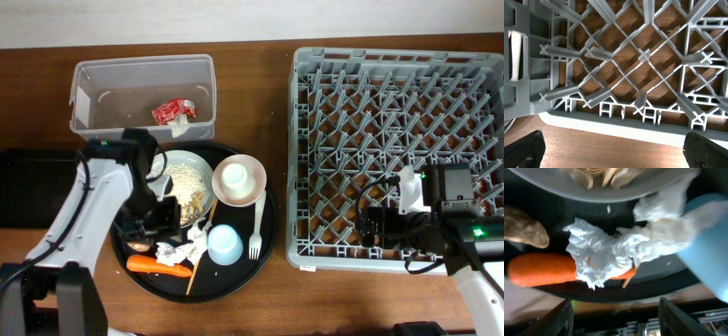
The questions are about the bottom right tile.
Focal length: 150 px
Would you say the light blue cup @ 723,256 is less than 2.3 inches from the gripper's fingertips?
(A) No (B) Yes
A
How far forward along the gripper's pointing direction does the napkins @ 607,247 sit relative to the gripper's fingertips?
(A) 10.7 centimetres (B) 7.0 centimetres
B
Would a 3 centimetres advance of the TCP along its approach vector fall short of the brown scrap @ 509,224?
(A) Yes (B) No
A
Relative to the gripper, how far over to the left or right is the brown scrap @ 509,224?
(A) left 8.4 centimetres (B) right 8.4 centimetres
A
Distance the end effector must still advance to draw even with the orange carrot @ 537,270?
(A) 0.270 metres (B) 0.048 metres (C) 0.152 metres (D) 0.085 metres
B
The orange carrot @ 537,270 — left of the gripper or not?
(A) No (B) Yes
B
